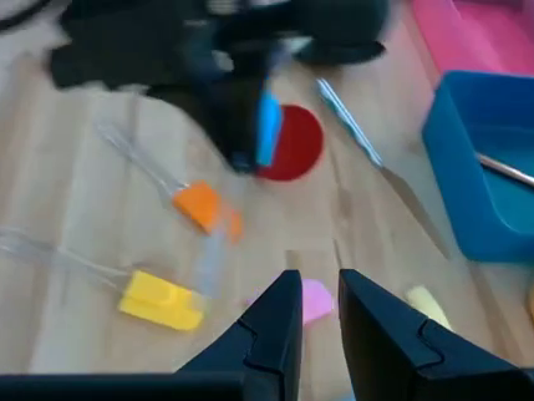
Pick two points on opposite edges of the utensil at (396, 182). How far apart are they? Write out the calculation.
Physical size ≈ 22.4 cm
Opposite edges: (317, 79), (448, 249)
Size in the image = √((448 − 317)² + (249 − 79)²) = 215 px
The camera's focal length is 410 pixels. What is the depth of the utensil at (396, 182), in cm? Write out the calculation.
Distance = focal length × physical size / size in the image = 410 × 22.4 / 215 = 42.7 cm
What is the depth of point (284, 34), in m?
0.204
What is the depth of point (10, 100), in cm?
37.3
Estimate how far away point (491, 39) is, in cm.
55.8
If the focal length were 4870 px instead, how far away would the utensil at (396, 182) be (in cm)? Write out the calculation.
Distance = focal length × physical size / size in the image = 4870 × 22.4 / 215 = 507.4 cm
